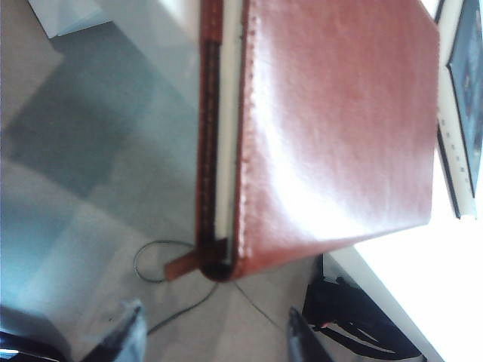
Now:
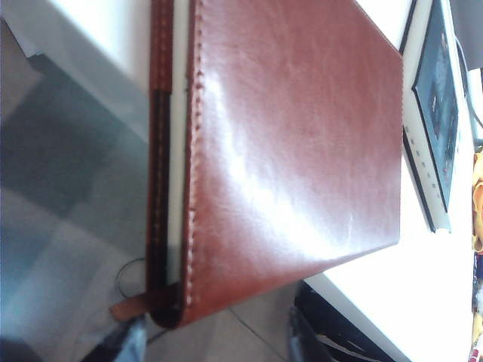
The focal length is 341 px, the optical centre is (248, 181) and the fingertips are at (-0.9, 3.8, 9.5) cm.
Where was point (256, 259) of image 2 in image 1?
[301, 221]
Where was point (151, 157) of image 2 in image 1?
[201, 111]
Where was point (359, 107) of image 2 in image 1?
[400, 76]
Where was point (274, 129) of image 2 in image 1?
[322, 88]
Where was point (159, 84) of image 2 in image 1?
[210, 34]
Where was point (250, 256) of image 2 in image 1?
[296, 217]
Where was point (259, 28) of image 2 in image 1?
out of view
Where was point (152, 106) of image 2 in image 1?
[203, 57]
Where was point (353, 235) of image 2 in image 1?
[389, 209]
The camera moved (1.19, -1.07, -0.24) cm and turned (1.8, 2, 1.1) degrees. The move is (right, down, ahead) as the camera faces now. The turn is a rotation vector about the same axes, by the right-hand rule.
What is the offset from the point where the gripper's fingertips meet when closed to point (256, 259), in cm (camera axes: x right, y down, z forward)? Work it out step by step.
Same point in image 1: (301, 221)
Lens distortion: small
Without the rotation = (301, 221) rotated by (-1.8, -2, -1.1) degrees = (290, 231)
Disparity in x = 290 - 256 = 34 px
Pixels from centre = 290 - 248 = 42 px
Depth = (focal length × move right - pixels from centre × move ahead) / disparity = (341 × 1.19 - 42 × (-0.24)) / 34 = (405.79 - (-10.08)) / 34 = 415.87 / 34 = 12.2 cm
Right of the camera = (x - centre x) × depth / focal length = (256 - 248) × 12.2 / 341 = 0.3 cm
Down from the camera = (y - centre y) × depth / focal length = (259 - 181) × 12.2 / 341 = 2.8 cm
From the fingertips = (right, down, depth) - fingertips = (0.3, 2.8, 12.2) - (-0.9, 3.8, 9.5) = (1.2, -1.0, 2.7) cm
If I closed now, would that point be between the fingertips? no
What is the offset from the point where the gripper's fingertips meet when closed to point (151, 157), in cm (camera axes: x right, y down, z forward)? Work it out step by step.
Same point in image 1: (201, 111)
Lens distortion: small
Without the rotation = (201, 111) rotated by (-1.8, -2, -1.1) degrees = (188, 123)
Disparity in x = 188 - 151 = 37 px
Pixels from centre = 188 - 248 = -60 px
Depth = (focal length × move right - pixels from centre × move ahead) / disparity = (341 × 1.19 - (-60) × (-0.24)) / 37 = (405.79 - 14.4) / 37 = 391.39 / 37 = 10.6 cm
Right of the camera = (x - centre x) × depth / focal length = (151 - 248) × 10.6 / 341 = -3.0 cm
Down from the camera = (y - centre y) × depth / focal length = (157 - 181) × 10.6 / 341 = -0.7 cm
From the fingertips = (right, down, depth) - fingertips = (-3.0, -0.7, 10.6) - (-0.9, 3.8, 9.5) = (-2.1, -4.5, 1.1) cm
If I closed now, would that point be between the fingertips? no
